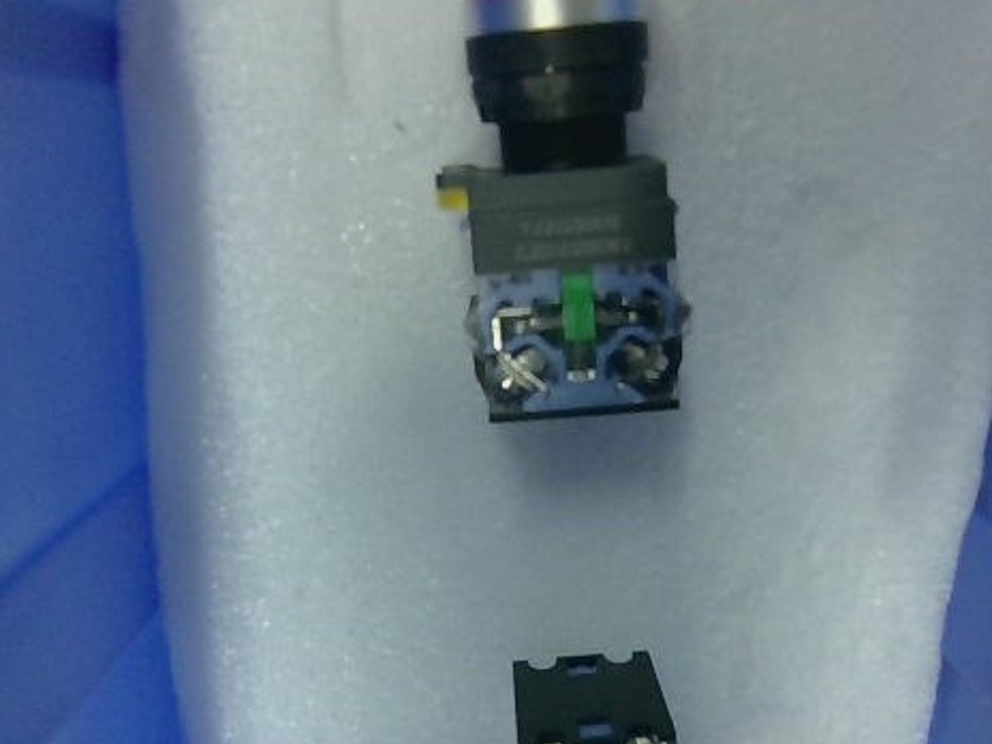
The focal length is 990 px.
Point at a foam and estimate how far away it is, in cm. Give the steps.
Location: (370, 546)
Opposite edges: (155, 479), (978, 479)
Size in the image = 978 - 155 = 823 px
Actual size ≈ 16.4 cm
Distance from the camera = focal length × actual size / size in the image = 990 × 16.4 / 823 = 19.7 cm
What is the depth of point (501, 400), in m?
0.168
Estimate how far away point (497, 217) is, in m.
0.159
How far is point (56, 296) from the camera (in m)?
0.162
